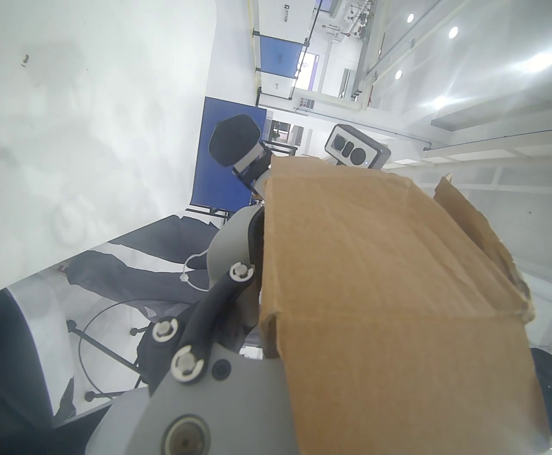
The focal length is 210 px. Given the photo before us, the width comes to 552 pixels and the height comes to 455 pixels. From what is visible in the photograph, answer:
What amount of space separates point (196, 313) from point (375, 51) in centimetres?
746.3

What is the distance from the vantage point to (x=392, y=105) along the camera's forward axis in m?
5.344

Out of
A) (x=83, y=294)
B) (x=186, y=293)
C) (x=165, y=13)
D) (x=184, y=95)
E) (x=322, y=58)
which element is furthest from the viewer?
(x=322, y=58)

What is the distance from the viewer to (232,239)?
0.341ft

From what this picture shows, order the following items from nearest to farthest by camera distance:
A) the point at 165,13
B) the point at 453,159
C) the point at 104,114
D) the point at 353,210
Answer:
the point at 353,210 → the point at 104,114 → the point at 165,13 → the point at 453,159

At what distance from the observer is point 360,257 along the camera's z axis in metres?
0.073

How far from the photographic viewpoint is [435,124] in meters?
4.534

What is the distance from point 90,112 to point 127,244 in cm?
87.9

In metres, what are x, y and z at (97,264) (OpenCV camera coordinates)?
(-0.745, 0.164, 0.872)

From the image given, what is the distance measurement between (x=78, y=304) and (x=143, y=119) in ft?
4.079

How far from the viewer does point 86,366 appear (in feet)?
3.807

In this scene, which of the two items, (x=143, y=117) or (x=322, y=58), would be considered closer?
(x=143, y=117)

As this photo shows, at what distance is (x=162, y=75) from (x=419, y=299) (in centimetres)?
51.2

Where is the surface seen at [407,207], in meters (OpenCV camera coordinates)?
(0.062, -0.009, 0.090)

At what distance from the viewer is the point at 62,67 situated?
0.191 metres

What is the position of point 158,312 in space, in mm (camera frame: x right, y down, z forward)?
(-408, 316, 755)

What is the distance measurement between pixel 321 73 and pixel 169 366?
25.125 ft

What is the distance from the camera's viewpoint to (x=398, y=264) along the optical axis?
71mm

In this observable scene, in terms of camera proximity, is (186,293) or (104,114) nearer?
(104,114)

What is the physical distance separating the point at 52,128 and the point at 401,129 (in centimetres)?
656.6

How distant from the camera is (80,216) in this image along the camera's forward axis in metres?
0.261

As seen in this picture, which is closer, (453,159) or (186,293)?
(186,293)

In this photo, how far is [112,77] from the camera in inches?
10.35
